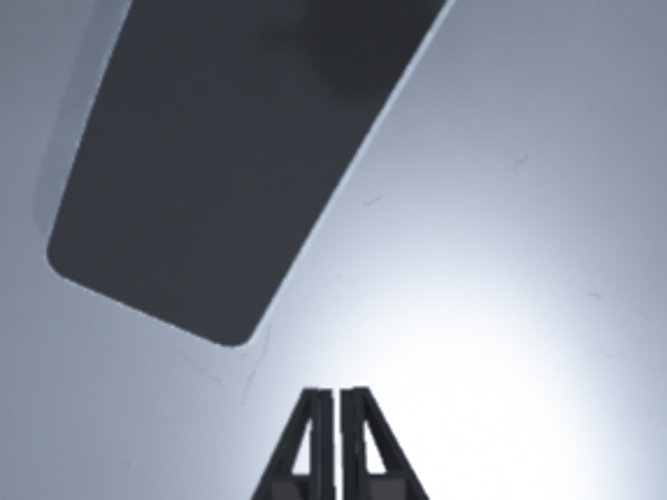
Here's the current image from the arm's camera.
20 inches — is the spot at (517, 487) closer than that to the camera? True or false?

True.

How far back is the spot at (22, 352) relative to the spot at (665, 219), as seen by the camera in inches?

1.5 inches.

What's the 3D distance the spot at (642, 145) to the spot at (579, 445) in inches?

4.8 inches.

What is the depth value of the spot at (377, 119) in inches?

7.3 inches.

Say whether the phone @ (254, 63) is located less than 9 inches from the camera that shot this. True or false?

True.

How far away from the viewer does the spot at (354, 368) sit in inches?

9.4 inches.

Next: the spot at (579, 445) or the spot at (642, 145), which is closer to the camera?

The spot at (642, 145).

